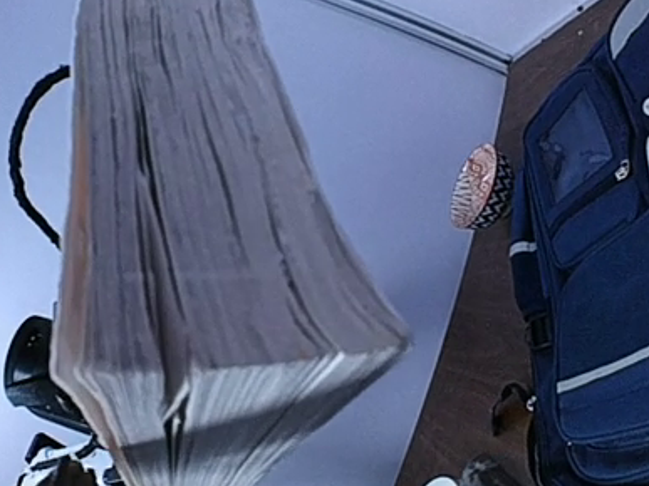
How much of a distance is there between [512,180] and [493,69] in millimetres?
308

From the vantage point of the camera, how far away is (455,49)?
0.874 metres

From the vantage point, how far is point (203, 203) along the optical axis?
76 millimetres

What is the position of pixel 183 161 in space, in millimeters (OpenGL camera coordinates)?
(-20, 11, -78)

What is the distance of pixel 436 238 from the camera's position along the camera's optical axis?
84.8 cm

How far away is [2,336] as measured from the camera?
2.287 feet

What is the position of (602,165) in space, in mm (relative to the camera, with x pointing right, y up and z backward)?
(236, 61, -440)

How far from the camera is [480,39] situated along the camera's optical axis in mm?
852

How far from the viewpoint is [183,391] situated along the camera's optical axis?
0.068 metres

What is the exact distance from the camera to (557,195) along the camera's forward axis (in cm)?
49.2

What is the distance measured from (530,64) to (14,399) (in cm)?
76.3

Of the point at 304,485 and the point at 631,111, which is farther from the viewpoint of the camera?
the point at 304,485

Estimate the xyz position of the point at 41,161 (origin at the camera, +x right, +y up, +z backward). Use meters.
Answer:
(-0.399, 0.110, -0.728)

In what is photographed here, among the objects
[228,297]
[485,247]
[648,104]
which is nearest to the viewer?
[228,297]

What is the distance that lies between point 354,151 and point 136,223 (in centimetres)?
77.8

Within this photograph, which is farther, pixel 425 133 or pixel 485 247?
pixel 425 133

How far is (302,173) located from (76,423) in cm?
26.8

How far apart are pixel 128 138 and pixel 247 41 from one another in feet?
0.098

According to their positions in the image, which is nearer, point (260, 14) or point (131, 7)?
point (131, 7)

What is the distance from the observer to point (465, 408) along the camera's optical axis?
0.657 metres

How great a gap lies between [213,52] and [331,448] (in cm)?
78.4

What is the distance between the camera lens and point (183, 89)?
8.5 centimetres

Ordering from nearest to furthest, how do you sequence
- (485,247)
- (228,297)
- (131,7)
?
1. (228,297)
2. (131,7)
3. (485,247)
